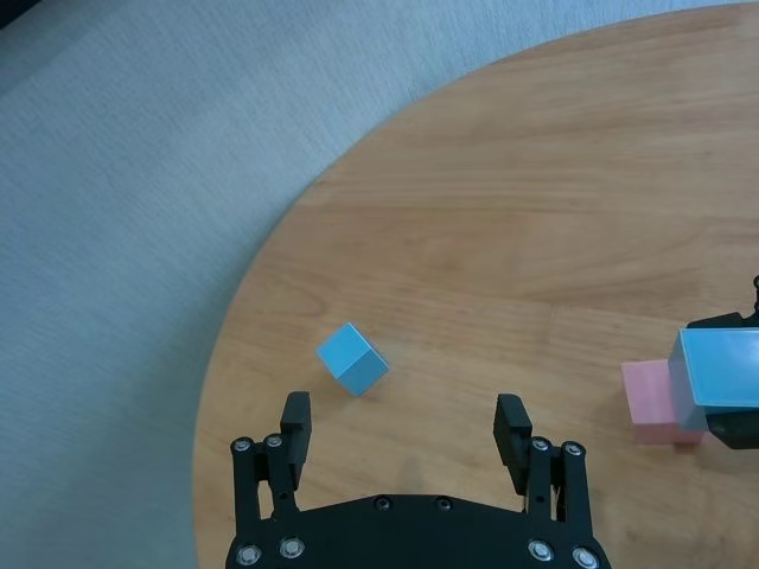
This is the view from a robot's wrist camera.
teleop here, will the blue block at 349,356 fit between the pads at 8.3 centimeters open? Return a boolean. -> True
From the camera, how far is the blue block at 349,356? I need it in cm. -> Approximately 29.5 centimeters
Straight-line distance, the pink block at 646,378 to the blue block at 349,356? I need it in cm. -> Approximately 16.4 centimeters
